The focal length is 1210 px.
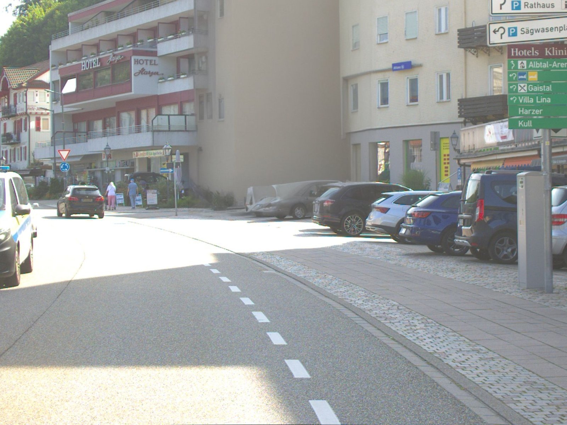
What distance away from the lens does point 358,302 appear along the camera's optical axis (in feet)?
54.4

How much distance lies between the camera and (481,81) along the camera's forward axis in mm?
64977

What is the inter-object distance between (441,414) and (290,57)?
235 feet

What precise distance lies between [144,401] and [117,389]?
21.8 inches

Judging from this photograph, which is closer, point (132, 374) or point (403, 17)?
point (132, 374)

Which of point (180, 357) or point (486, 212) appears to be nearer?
point (180, 357)

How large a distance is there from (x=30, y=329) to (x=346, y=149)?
61902mm

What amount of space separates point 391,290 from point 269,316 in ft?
13.5

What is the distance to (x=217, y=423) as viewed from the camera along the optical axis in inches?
316

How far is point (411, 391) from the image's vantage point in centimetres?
937

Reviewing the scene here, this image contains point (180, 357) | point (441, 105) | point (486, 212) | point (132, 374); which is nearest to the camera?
point (132, 374)

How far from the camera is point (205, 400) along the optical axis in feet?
29.1

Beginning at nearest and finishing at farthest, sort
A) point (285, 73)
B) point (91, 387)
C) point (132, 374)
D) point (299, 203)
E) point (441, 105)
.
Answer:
point (91, 387)
point (132, 374)
point (299, 203)
point (441, 105)
point (285, 73)

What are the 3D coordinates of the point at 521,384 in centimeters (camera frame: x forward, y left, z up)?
(979, -191, -137)

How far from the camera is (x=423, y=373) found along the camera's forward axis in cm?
1027

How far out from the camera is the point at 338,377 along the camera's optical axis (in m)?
10.1

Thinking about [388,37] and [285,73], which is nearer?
[388,37]

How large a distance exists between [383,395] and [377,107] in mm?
63508

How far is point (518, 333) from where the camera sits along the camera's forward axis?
12816mm

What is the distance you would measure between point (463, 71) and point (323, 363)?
5678cm

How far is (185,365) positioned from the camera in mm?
10649

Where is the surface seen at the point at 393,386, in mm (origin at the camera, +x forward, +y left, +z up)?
(9543, -859, -1360)

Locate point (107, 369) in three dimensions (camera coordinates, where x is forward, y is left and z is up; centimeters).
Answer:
(1028, 150, -133)
